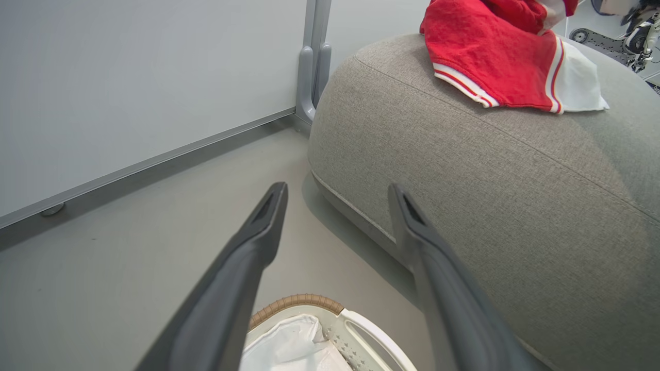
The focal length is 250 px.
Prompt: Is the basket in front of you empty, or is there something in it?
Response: It has some white material in it.

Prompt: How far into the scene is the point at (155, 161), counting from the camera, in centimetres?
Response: In this image, the depth of the point at (155, 161) is roughly 48.2 centimeters.

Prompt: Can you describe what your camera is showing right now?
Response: My gripper fingers are above a grey floor, with part of a white basket below, a rounded grey fabric seat with a red and white garment on it to the right, and pale panels behind.

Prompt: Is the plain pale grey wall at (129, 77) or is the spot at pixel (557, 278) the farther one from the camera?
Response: In this photo, of the plain pale grey wall at (129, 77) and the spot at pixel (557, 278), the more distant one is the plain pale grey wall at (129, 77).

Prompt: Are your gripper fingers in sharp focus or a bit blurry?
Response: A bit blurry

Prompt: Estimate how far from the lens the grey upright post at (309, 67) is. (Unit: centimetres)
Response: The grey upright post at (309, 67) sits 63.5 centimeters from the camera.

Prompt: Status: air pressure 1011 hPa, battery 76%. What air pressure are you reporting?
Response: The reported air pressure is 1011 hPa.

